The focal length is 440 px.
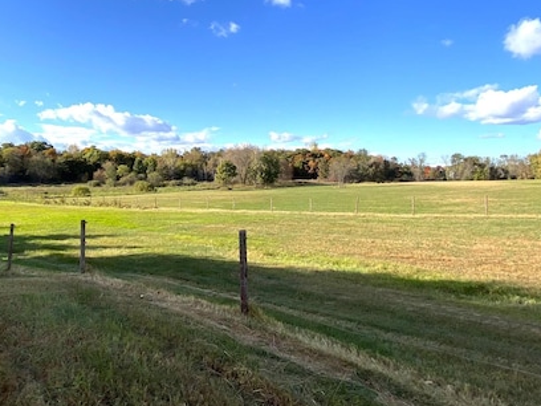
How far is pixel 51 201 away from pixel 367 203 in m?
45.1

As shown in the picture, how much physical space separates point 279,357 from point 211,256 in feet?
44.0

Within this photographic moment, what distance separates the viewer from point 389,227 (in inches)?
1164

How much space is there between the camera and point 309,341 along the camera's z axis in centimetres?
656

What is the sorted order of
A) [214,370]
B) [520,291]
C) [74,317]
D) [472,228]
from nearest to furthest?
[214,370]
[74,317]
[520,291]
[472,228]

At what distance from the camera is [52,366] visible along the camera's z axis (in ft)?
11.8

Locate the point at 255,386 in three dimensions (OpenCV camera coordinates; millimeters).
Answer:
(-147, 1582, 3958)

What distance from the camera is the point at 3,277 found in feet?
35.4

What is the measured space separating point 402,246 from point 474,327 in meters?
11.6

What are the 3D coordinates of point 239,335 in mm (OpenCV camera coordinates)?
(-438, 1761, 6058)

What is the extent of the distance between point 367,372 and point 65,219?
36.3 m

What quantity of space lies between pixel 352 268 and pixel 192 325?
11.3m

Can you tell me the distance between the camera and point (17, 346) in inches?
153

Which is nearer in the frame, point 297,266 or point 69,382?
point 69,382

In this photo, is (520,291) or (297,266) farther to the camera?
(297,266)

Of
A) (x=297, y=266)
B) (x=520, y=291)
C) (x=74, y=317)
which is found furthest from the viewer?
(x=297, y=266)

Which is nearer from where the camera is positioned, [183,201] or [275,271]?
[275,271]

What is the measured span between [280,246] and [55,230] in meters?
16.7

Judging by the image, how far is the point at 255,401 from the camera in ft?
12.3

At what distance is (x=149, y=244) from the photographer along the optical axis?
71.7ft

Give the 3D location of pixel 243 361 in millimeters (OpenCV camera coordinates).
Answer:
(-286, 1565, 4505)

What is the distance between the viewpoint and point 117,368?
374 cm

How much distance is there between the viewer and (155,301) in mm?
7903
